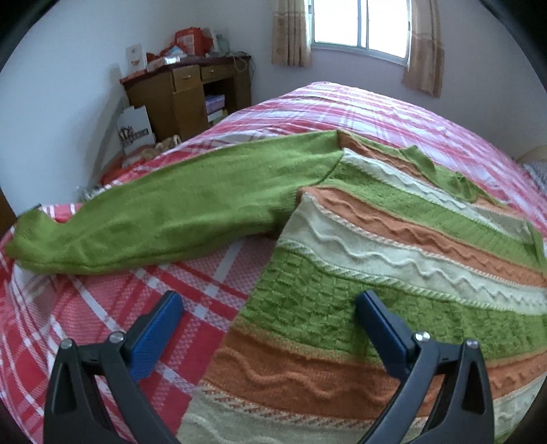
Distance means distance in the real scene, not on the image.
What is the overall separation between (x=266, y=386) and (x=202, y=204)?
12.8 centimetres

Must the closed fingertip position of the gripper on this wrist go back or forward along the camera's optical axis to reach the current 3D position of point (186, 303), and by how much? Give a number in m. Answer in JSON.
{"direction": "back", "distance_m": 0.023}

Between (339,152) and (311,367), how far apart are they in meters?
0.201

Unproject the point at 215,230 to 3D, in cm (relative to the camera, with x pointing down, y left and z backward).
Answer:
(-0.1, 3.2, -12.7)

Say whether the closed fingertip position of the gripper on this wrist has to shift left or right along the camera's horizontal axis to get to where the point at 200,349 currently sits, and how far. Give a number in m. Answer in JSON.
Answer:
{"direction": "left", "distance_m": 0.034}

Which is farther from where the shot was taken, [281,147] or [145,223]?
[281,147]

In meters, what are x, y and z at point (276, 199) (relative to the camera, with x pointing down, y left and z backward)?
(-0.021, -0.006, -0.137)

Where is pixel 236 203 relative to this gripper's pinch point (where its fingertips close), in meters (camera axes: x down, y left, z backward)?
(-0.055, 0.021, -0.016)

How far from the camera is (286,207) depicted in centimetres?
13.1

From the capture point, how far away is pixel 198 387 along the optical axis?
7.2 centimetres

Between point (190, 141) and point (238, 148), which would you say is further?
point (190, 141)

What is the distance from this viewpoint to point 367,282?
0.109 metres

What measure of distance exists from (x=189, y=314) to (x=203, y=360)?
0.028 meters

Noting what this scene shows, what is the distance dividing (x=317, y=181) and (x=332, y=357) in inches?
5.21

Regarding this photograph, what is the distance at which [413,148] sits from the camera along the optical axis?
0.791 ft

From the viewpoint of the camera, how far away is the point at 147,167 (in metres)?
0.240

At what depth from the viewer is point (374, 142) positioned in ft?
0.804

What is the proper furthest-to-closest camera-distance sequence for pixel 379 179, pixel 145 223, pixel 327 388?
pixel 379 179 → pixel 145 223 → pixel 327 388

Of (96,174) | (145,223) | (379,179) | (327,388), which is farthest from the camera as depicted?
(96,174)

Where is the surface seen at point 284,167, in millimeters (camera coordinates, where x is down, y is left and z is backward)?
(-60, -16, -188)

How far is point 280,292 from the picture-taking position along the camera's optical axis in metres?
0.101

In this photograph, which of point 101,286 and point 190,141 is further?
point 190,141

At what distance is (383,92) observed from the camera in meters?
1.404

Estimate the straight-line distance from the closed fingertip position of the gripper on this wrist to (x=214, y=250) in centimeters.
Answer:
4.0

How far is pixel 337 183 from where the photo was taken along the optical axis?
16.7 centimetres

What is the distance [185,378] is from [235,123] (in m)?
0.374

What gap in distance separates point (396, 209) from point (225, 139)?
0.697 feet
